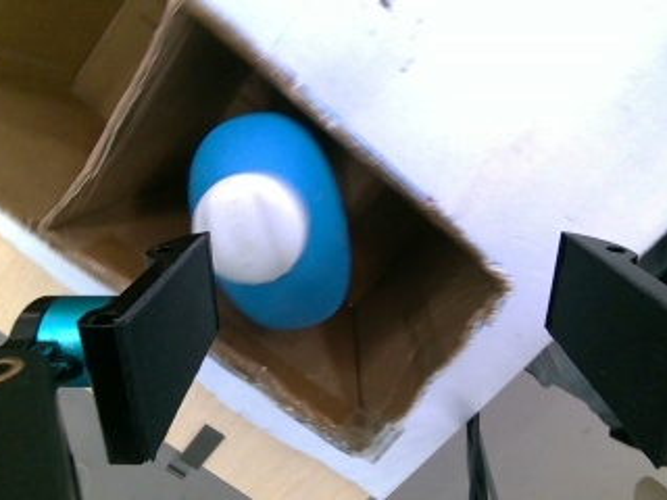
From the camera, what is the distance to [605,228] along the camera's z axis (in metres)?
0.33

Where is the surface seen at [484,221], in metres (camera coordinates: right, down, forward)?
(0.112, -0.021, 0.331)

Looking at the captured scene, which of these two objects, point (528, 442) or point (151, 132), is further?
point (528, 442)

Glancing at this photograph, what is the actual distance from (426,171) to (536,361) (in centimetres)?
29.8

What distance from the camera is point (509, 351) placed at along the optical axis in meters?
0.36

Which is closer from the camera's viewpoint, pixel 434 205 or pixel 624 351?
pixel 624 351

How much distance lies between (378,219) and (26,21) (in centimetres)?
23.6

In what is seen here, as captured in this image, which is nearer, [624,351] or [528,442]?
[624,351]

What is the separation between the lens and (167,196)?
0.858 feet

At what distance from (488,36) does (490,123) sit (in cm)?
5.6

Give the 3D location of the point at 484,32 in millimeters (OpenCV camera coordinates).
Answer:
(100, -144, 295)

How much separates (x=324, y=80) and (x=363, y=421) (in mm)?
220

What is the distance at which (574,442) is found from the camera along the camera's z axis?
112.1 centimetres

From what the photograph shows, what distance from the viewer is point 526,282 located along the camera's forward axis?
1.124ft

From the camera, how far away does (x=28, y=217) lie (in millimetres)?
165

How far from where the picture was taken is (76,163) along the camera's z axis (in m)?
0.23

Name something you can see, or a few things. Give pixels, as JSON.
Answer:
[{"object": "white cap", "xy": [249, 221]}, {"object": "bottle", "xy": [305, 259]}]

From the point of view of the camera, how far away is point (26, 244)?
349 mm
